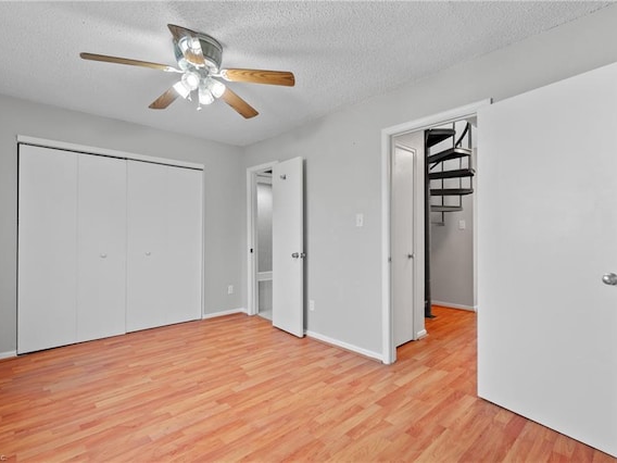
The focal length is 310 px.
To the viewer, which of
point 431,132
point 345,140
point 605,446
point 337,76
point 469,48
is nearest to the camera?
point 605,446

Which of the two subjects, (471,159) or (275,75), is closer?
(275,75)

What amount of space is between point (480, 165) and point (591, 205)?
2.19 ft

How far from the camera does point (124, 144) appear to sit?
362 centimetres

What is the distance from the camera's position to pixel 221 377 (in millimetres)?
2507

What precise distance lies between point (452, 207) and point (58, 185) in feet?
15.9

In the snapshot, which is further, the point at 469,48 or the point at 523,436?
the point at 469,48

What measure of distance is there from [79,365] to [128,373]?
1.76 feet

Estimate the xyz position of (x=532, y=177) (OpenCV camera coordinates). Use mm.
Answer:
(1359, -326, 1855)

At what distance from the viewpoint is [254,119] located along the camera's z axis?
346 cm

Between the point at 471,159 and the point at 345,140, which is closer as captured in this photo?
the point at 345,140

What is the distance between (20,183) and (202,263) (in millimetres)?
1980

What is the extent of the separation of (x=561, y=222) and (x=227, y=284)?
151 inches

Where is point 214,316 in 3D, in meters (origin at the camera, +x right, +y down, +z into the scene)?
(-1.28, 1.16, 4.29)

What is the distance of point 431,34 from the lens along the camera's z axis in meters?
1.97

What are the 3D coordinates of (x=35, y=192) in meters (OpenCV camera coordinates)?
(-2.64, -0.37, 3.08)

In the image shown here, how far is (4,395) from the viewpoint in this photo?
228cm

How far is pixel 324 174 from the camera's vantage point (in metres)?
3.33

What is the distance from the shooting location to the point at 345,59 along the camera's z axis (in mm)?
2271

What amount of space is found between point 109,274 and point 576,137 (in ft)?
13.8

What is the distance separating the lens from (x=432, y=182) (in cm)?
512

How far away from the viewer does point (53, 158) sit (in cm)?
318

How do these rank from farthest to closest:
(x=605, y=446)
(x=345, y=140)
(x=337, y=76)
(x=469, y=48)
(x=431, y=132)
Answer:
(x=431, y=132)
(x=345, y=140)
(x=337, y=76)
(x=469, y=48)
(x=605, y=446)
